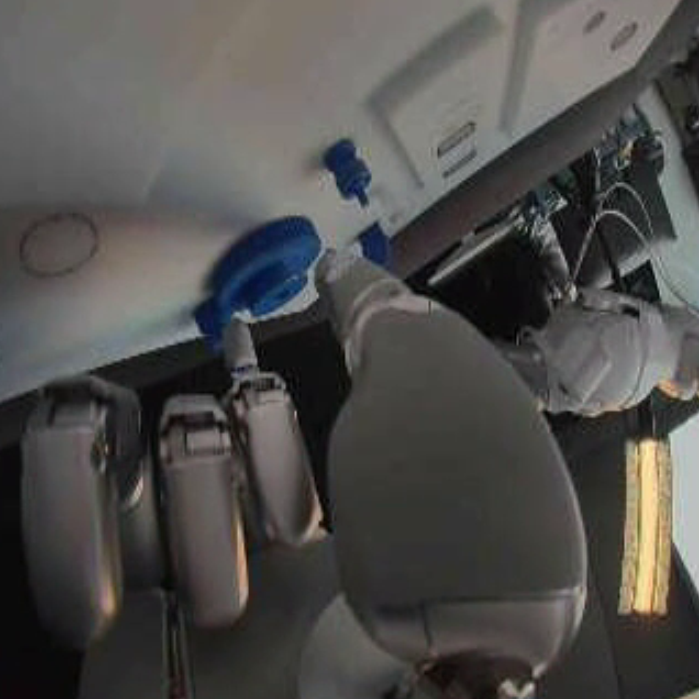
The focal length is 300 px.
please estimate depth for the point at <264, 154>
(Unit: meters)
0.091 m
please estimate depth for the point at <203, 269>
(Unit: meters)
0.128 m
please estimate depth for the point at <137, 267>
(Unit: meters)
0.093 m
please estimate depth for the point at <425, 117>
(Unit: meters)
0.118 m
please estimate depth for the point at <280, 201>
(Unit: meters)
0.122 m
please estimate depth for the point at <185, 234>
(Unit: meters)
0.098 m
